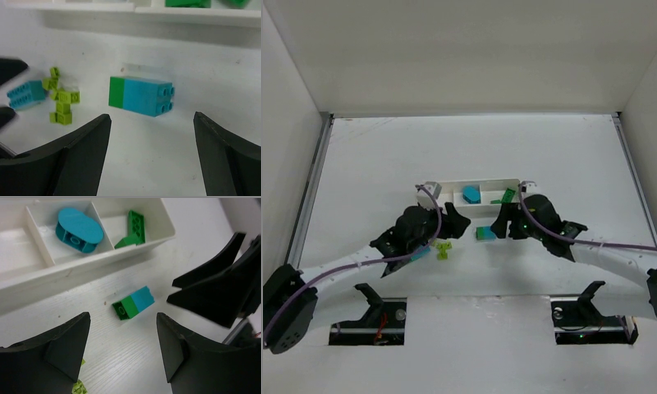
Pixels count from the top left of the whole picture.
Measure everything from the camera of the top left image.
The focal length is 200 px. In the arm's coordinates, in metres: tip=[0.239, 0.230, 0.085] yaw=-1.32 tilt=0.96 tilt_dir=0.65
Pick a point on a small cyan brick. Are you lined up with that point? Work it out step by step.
Small cyan brick: pixel (24, 93)
Going straight down, the gripper lands at: (183, 108)
Error right in the image ≈ -0.239 m
Error up in the image ≈ 0.016 m
Image right, in the arm's axes = (cos(yaw), sin(yaw)) = (cos(-1.32), sin(-1.32)) = (0.248, -0.969)
Image up, in the arm's axes = (-sin(yaw), cos(yaw)) = (0.969, 0.248)
Move = error right × image right + error up × image up = -0.239 × (0.248, -0.969) + 0.016 × (0.969, 0.248) = (-0.044, 0.236) m
Target = tip + move = (0.239, 0.230) + (-0.044, 0.236) = (0.195, 0.466) m
Length of the move = √((-0.044)² + 0.236²) = 0.240 m
Lined up (within 0.02 m)? 0.240 ≥ 0.02, so no
